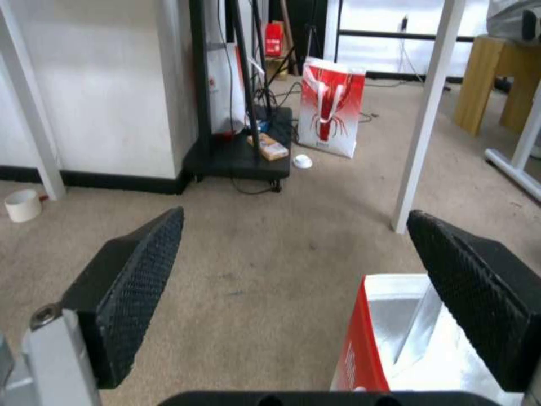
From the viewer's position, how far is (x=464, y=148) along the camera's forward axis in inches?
57.93

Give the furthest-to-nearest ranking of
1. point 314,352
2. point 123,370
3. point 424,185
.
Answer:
point 424,185
point 314,352
point 123,370

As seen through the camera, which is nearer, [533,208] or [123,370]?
[123,370]

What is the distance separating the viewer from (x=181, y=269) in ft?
2.45

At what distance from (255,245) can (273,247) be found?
0.06 meters

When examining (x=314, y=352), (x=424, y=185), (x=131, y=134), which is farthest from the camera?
(x=424, y=185)

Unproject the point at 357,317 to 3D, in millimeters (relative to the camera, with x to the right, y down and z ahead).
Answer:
(91, 90, 288)

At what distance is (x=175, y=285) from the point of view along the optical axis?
2.308 ft

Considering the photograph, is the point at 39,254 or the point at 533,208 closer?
the point at 39,254

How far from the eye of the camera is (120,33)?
2.685 feet

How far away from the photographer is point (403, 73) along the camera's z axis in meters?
2.66

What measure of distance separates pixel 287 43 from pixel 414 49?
120.5 centimetres

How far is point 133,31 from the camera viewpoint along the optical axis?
0.81 m

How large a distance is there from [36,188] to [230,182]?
728 millimetres

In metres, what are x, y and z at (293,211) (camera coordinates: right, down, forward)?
(0.081, 0.020, 0.971)

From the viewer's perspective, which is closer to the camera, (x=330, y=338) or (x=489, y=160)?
(x=330, y=338)

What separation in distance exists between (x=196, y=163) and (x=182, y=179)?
7.0cm

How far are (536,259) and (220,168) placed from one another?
1039 mm

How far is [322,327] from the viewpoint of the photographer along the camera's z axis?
0.63 m

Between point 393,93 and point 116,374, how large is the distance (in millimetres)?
2553

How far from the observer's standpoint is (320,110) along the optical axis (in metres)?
1.27

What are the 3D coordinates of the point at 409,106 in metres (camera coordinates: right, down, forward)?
(1.040, -0.546, 2.033)

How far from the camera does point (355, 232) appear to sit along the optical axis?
2.934 ft
